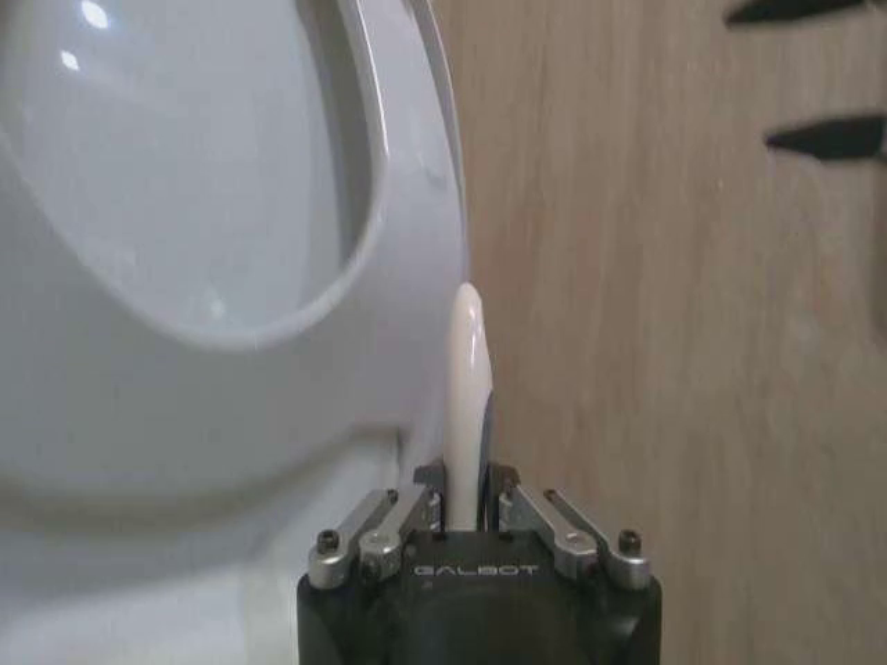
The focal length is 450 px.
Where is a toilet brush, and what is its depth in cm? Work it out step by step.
Position in the image: (467, 402)
Edges: (446, 405), (490, 408)
Span in the image = sqrt((490 - 446)^2 + (408 - 405)^2) = 44 px
Real span: about 1.9 cm
Distance = focal length * real span / span in the image = 450 * 1.9 / 44 = 19.4 cm
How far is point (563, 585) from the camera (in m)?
0.118
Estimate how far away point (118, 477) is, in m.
0.197
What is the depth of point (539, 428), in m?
0.643
